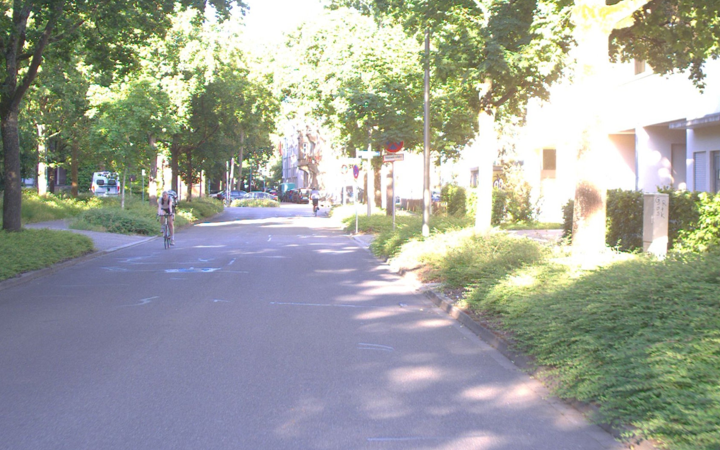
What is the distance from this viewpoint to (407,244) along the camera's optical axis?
3193cm

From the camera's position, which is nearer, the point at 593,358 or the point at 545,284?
the point at 593,358

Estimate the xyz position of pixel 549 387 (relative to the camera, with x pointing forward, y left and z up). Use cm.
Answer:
(1177, -153, -129)

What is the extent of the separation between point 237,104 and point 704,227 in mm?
47162

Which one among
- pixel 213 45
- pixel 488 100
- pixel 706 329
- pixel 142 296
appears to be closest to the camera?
pixel 706 329

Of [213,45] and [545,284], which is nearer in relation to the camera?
[545,284]

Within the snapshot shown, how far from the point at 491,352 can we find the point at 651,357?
4327 millimetres

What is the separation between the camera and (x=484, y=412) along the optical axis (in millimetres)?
10410

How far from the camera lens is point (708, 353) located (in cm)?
963

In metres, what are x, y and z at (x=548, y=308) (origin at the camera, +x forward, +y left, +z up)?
(14.03, -1.80, -0.79)

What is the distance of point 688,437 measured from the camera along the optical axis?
828 cm

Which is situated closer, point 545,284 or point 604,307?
point 604,307

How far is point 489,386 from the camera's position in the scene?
11.6 m

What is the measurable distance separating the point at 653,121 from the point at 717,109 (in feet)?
26.1

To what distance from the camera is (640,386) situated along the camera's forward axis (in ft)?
31.0

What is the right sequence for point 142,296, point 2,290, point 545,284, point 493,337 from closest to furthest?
point 493,337
point 545,284
point 142,296
point 2,290

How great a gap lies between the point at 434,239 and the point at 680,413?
21.6 meters

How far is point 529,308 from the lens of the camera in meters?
15.2

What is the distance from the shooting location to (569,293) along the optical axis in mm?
14028

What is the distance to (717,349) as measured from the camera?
32.1 ft

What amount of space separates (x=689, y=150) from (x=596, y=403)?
130 ft

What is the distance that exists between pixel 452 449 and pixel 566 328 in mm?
4400

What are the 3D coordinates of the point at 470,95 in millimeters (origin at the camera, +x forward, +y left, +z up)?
(33700, -2534, 2964)
